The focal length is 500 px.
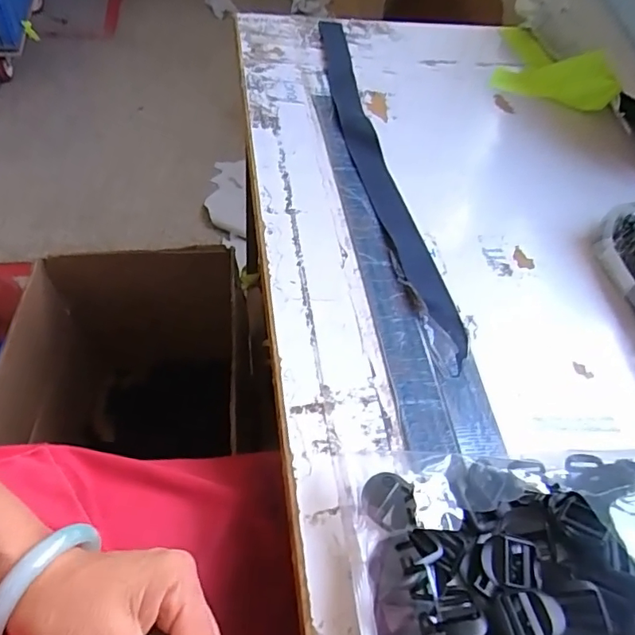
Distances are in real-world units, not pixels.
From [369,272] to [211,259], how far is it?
506 millimetres

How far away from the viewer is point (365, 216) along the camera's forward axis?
52.3 cm

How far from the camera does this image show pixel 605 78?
689 millimetres

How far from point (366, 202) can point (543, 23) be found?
0.613 metres

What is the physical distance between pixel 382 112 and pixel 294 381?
43.5cm

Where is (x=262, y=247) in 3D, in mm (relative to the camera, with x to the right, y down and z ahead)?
(-52, -68, 477)

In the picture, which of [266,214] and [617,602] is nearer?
[617,602]

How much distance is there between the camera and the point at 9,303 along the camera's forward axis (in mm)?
1020

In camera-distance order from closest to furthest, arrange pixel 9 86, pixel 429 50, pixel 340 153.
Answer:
pixel 340 153, pixel 429 50, pixel 9 86

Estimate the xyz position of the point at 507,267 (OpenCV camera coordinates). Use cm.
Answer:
(19.2, -5.0, 50.3)

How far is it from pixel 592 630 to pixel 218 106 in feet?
5.231

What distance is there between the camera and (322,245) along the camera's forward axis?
491 millimetres

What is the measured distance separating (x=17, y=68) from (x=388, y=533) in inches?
84.72

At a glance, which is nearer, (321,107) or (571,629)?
(571,629)

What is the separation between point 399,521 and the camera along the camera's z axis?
319 millimetres

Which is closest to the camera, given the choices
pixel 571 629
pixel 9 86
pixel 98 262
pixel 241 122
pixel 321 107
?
pixel 571 629

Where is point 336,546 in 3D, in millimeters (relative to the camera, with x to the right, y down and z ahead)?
(12, 150, 326)

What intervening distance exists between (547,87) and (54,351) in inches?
41.15

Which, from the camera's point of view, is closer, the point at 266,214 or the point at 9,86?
the point at 266,214

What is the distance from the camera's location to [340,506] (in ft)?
1.128

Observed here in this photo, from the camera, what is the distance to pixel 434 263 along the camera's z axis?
49.5cm

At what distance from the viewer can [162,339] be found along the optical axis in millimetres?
1097

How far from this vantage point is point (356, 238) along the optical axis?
0.506 m
